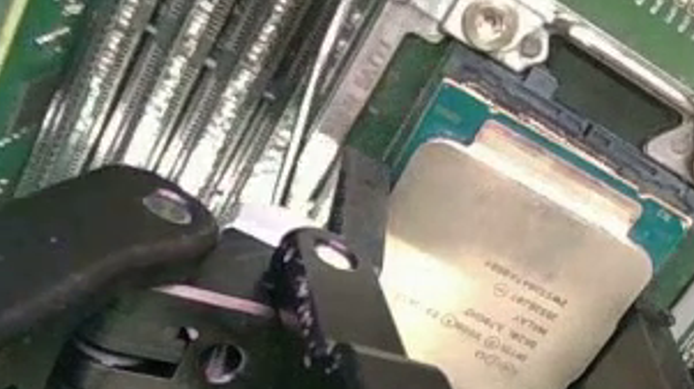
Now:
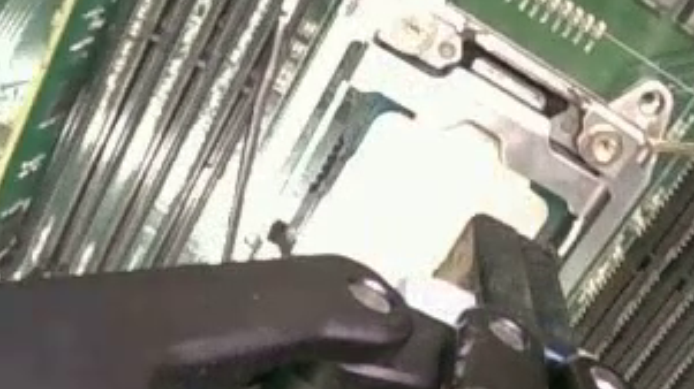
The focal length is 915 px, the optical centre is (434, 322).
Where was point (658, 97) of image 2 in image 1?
out of view
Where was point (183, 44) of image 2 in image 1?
[187, 38]
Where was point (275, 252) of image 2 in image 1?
hidden
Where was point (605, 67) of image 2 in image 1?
out of view
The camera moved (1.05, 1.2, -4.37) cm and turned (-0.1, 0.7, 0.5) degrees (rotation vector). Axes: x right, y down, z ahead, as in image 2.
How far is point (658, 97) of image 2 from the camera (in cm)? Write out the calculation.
In image 1: out of view, so can't triangulate
Depth: about 19.9 cm
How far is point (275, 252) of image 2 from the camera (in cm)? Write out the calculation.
In image 1: hidden, so can't triangulate
Depth: about 20.7 cm
